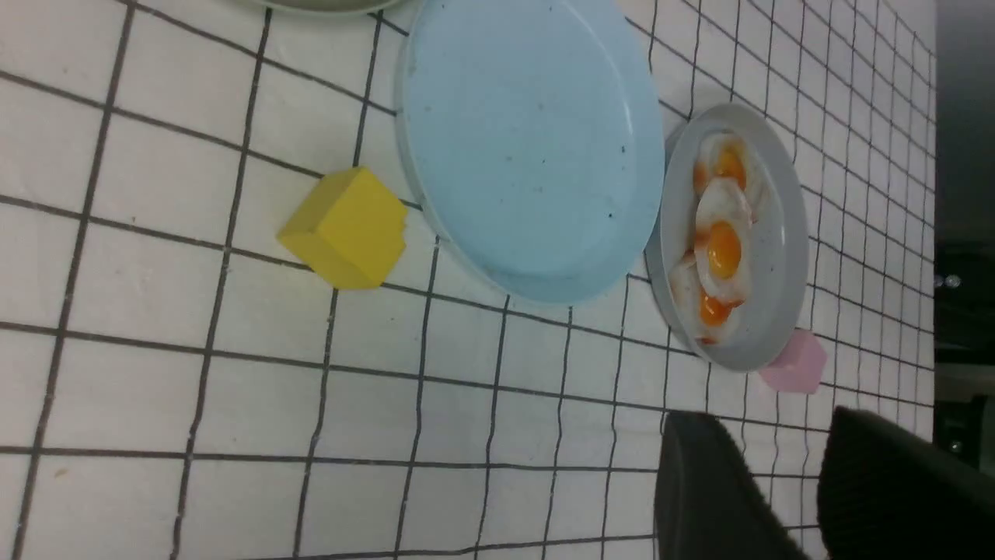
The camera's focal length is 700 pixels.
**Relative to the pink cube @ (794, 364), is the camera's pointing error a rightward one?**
no

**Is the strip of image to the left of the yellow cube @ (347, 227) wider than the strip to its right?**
no

